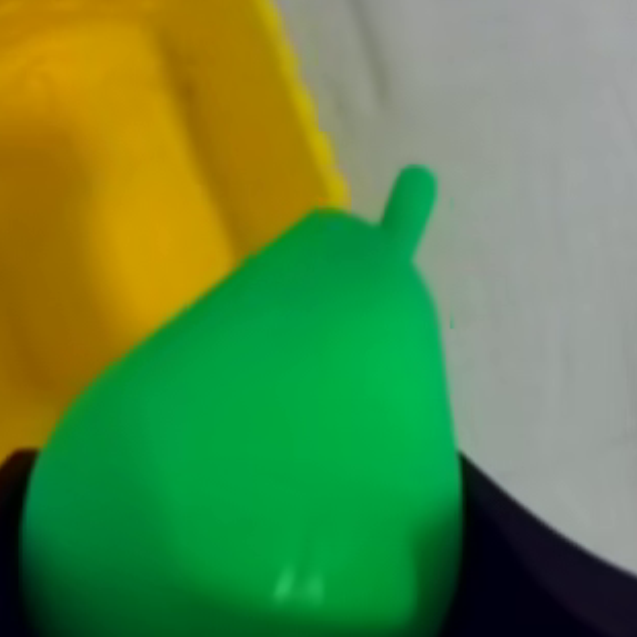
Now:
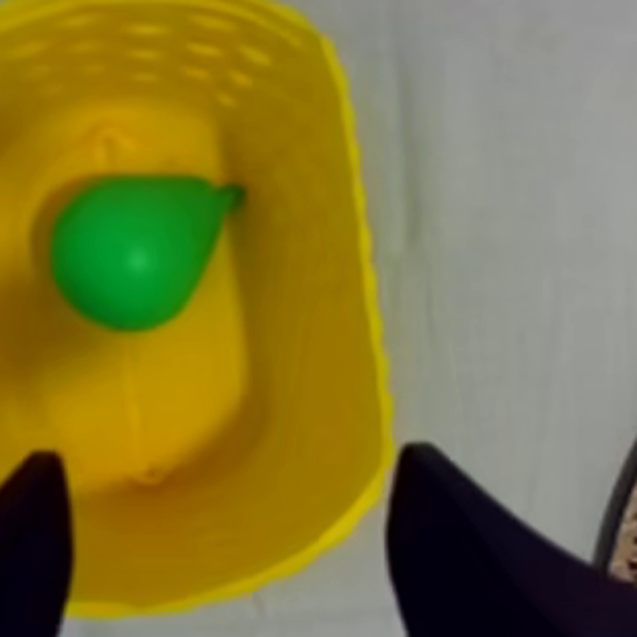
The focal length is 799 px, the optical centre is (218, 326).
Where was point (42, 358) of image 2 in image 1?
[27, 308]
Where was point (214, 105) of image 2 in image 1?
[142, 12]
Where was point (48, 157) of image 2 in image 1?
out of view
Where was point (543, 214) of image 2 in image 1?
[518, 50]
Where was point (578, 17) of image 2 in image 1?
out of view
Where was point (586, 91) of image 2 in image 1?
out of view
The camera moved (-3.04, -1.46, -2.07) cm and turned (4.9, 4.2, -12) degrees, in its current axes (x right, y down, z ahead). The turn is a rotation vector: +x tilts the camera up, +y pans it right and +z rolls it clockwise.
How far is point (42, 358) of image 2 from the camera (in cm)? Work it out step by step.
Same point in image 1: (27, 308)
Lens distortion: small
With the camera's turn undone = (27, 308) rotated by (-4.9, -4.2, 12) degrees = (-35, 330)
Parallax in x = -35 - 42 = -77 px
Pixels from centre = -35 - 218 = -253 px
Depth = (focal length * move right - pixels from centre * move ahead) / parallax = (799 * (-3.04) - (-253) * (-2.07)) / (-77) = (-2428.96 - 523.71) / (-77) = -2952.67 / (-77) = 38.3 cm
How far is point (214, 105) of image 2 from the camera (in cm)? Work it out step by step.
Same point in image 1: (142, 12)
Lens distortion: too large to triangulate
Depth ~ 36.9 cm
